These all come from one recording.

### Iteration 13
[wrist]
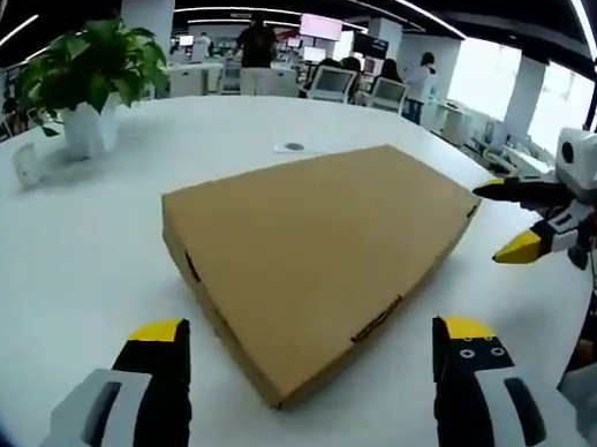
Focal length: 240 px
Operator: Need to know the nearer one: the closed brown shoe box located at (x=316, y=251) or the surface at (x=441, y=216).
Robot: the closed brown shoe box located at (x=316, y=251)
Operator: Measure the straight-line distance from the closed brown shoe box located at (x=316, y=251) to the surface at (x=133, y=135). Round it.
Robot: 60 cm
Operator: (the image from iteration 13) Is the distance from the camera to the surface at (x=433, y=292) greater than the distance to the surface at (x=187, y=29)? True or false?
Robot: false
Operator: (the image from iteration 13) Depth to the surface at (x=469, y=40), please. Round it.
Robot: 329 cm

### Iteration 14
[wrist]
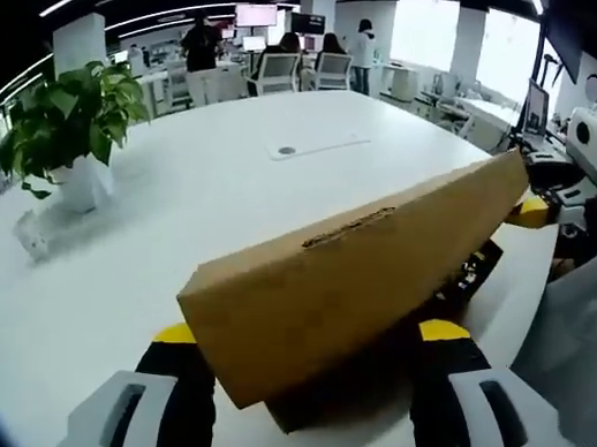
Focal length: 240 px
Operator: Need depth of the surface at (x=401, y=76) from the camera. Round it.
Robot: 389 cm
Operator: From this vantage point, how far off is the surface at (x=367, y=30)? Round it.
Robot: 261 cm

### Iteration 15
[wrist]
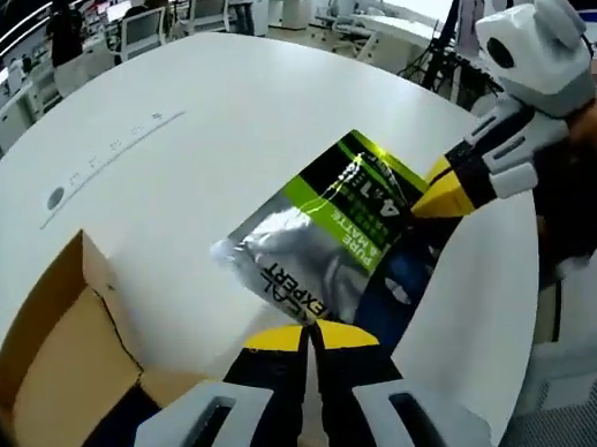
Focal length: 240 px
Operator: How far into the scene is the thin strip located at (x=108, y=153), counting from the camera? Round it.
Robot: 27 cm
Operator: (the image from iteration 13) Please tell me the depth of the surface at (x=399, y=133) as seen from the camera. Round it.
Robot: 75 cm
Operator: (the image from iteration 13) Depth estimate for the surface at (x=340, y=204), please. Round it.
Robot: 18 cm
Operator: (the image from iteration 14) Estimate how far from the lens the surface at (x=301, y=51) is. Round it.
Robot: 227 cm
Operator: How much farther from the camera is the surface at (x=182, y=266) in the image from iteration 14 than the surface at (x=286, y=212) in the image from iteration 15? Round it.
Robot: 17 cm
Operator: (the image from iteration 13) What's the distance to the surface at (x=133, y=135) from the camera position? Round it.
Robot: 48 cm
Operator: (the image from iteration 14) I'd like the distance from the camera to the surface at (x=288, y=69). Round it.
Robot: 235 cm
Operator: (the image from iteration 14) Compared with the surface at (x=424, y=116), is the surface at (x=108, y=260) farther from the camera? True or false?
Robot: false
